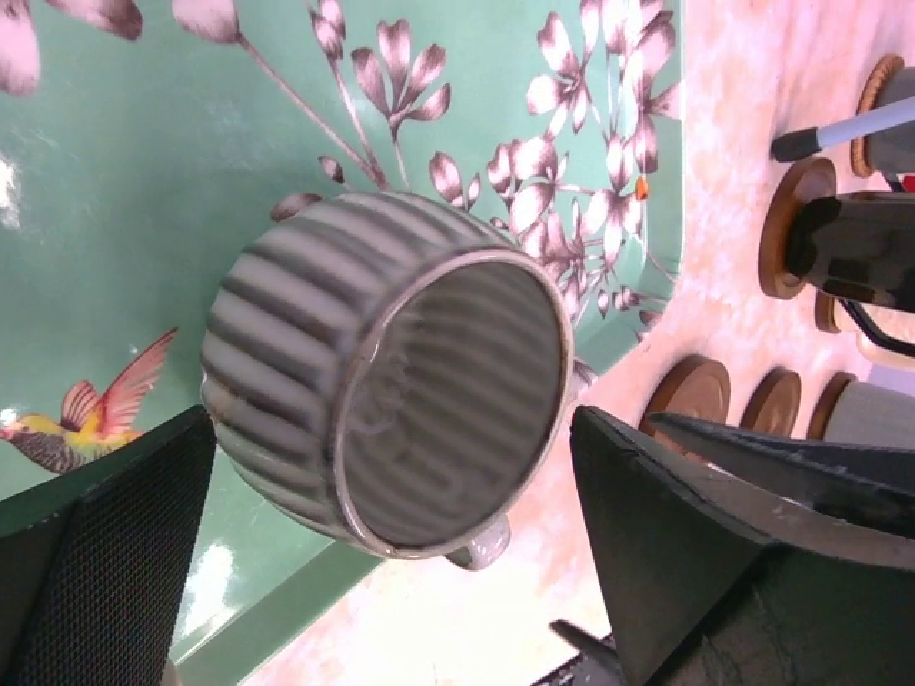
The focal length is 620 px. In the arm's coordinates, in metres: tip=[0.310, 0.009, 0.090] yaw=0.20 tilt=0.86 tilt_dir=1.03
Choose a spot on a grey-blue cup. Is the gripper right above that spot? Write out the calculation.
Grey-blue cup: pixel (342, 339)
Where the gripper would land: (254, 353)
Error right in the image ≈ -0.014 m (measured parallel to the ground, though from here the point appears right of the landing spot)
Error up in the image ≈ 0.023 m
Image right, in the arm's axes = (cos(yaw), sin(yaw)) = (cos(0.20), sin(0.20)) = (0.980, 0.199)
Image up, in the arm's axes = (-sin(yaw), cos(yaw)) = (-0.199, 0.980)
Move = error right × image right + error up × image up = -0.014 × (0.980, 0.199) + 0.023 × (-0.199, 0.980) = (-0.018, 0.020) m
Goal = tip + move = (0.310, 0.009) + (-0.018, 0.020) = (0.292, 0.029) m
Distance to move = √((-0.018)² + 0.020²) = 0.027 m
Lined up (within 0.02 m)? 0.027 ≥ 0.02, so no
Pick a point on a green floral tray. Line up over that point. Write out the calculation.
Green floral tray: pixel (42, 163)
Where the gripper would land: (254, 353)
Error right in the image ≈ -0.056 m
Error up in the image ≈ 0.060 m
Image right, in the arm's axes = (cos(yaw), sin(yaw)) = (cos(0.20), sin(0.20)) = (0.980, 0.199)
Image up, in the arm's axes = (-sin(yaw), cos(yaw)) = (-0.199, 0.980)
Move = error right × image right + error up × image up = -0.056 × (0.980, 0.199) + 0.060 × (-0.199, 0.980) = (-0.067, 0.048) m
Goal = tip + move = (0.310, 0.009) + (-0.067, 0.048) = (0.243, 0.057) m
Distance to move = √((-0.067)² + 0.048²) = 0.082 m
Lined up before the move (within 0.02 m)? 0.082 ≥ 0.02, so no
